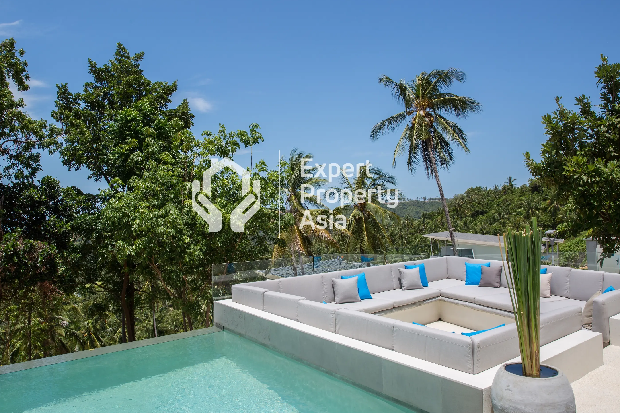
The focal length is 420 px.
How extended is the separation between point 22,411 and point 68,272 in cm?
724

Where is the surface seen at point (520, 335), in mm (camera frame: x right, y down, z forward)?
(1176, 720, 2416)

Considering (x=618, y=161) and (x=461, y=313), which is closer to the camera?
(x=461, y=313)

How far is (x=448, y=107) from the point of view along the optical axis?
12.9 metres

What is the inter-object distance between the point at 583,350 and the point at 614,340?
3.81ft

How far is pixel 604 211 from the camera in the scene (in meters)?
6.85

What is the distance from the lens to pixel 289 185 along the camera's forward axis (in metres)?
14.4

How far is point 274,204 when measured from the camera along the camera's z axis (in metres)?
9.47

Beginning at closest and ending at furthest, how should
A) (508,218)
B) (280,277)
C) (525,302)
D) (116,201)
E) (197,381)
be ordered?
(525,302) → (197,381) → (280,277) → (116,201) → (508,218)

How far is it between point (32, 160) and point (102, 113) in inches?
107

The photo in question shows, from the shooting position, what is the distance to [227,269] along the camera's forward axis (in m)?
5.76

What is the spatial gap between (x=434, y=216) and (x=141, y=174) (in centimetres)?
2815

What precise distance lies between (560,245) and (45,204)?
21.6m

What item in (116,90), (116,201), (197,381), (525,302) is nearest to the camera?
(525,302)

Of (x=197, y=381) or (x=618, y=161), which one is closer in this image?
(x=197, y=381)

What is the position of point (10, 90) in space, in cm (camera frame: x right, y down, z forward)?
(-707, -273, 957)

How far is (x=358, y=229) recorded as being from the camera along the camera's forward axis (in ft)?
49.1

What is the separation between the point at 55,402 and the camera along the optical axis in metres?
3.39

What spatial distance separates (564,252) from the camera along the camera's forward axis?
7.40m

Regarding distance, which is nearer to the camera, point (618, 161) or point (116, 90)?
point (618, 161)

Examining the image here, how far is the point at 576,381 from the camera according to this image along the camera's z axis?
10.4 feet

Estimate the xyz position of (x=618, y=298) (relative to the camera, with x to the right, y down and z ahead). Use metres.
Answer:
(2.98, 0.89, 4.19)

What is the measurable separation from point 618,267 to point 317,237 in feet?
27.5
